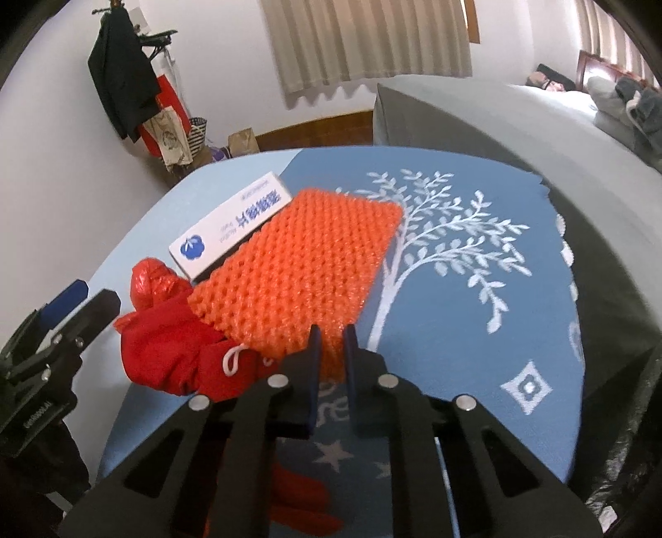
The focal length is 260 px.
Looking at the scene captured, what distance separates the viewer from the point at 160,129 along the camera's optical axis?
0.921 m

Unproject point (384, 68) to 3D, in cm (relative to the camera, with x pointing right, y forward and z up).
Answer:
(39.1, 141.5, 151.5)

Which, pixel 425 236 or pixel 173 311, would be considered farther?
pixel 425 236

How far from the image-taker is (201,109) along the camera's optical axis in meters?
1.508

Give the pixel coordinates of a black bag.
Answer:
(612, 455)

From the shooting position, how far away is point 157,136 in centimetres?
91.6

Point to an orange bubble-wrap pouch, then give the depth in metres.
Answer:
(298, 265), 0.155 metres

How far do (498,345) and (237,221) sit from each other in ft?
0.636

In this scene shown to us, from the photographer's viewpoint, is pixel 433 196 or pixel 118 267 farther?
pixel 118 267

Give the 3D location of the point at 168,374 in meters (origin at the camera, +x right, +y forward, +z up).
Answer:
(-0.094, 0.114, -0.059)

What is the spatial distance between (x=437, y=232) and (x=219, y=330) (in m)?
0.171

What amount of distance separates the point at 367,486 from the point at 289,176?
0.315 metres

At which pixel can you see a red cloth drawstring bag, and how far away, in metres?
[170, 352], 0.120 metres

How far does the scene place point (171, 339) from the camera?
0.409ft

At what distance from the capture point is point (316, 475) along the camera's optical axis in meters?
0.095

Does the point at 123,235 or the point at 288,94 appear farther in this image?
the point at 288,94

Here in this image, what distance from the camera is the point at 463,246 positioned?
0.173m

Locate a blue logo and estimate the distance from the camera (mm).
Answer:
(192,248), 161 mm

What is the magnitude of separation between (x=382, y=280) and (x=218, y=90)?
2.089 meters

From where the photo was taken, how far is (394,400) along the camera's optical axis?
69mm

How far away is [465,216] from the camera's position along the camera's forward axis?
19.5 cm
